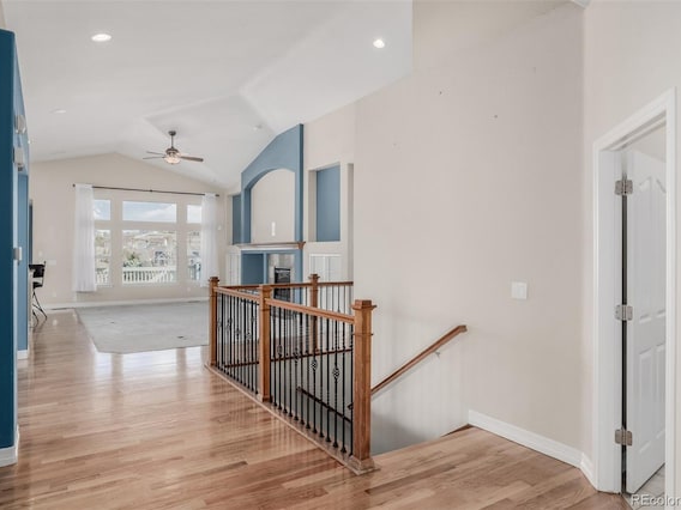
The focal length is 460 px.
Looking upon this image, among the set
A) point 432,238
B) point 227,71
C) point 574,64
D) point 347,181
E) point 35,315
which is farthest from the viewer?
point 35,315

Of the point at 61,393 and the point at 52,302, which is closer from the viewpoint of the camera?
the point at 61,393

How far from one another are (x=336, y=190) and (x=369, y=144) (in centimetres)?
359

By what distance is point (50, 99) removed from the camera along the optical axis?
19.4 feet

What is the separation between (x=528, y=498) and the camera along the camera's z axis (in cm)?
255

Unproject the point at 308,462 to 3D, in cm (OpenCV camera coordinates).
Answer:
(-20, 131, 291)

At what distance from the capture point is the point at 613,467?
8.75 feet

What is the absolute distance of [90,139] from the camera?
9023mm

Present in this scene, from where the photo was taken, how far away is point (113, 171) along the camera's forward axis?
11.2m

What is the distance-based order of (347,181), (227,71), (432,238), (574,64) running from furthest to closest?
(347,181)
(227,71)
(432,238)
(574,64)

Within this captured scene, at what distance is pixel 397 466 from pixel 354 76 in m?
5.24

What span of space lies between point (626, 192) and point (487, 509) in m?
1.90

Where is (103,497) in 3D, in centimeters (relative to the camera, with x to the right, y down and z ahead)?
(-127, 131, 245)

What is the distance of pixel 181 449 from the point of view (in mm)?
3063

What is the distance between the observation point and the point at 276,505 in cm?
240

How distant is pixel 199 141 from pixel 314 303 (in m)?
5.08

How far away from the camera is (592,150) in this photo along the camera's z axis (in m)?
2.76

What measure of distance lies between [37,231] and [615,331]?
1136 cm

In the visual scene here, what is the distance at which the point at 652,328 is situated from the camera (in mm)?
2833

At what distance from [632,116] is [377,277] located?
2.73m

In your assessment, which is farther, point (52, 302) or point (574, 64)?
point (52, 302)

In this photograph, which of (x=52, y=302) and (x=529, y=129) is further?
(x=52, y=302)

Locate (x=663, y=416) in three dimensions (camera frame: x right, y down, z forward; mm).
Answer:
(1997, 998, 2933)
